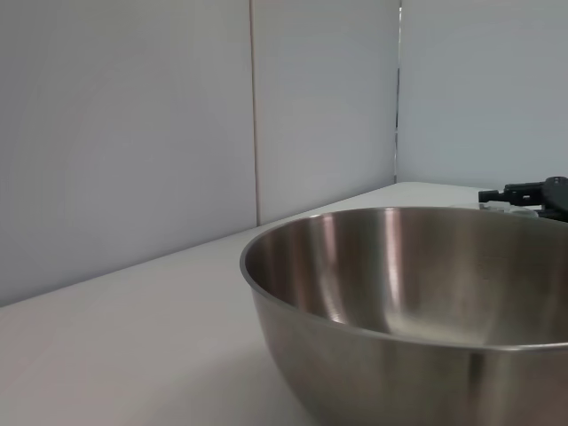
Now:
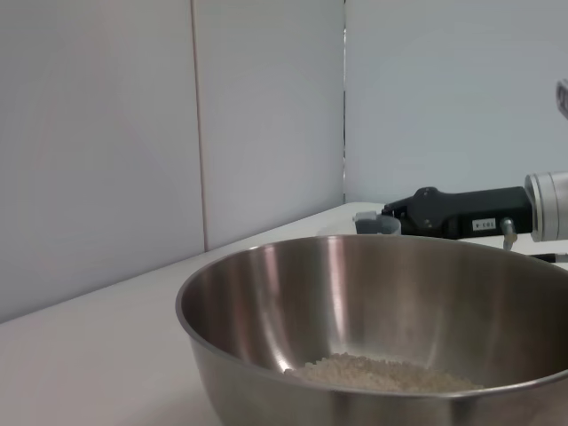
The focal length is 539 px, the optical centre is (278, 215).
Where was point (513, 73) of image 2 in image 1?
out of view
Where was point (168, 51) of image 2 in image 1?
[228, 27]
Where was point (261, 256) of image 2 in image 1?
[320, 224]
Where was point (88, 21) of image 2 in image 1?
out of view
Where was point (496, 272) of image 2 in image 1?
[557, 245]
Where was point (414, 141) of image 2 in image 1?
[470, 122]
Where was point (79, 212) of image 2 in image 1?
[142, 182]
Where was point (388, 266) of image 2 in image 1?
[445, 239]
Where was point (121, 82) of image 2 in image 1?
[183, 57]
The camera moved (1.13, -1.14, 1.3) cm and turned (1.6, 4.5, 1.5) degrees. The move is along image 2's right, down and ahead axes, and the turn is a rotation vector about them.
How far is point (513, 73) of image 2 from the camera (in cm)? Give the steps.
In image 1: out of view, so can't triangulate
Depth by eye ≈ 80.9 cm
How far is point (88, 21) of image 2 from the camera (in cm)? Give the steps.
In image 1: out of view, so can't triangulate
Depth by eye ≈ 53.0 cm
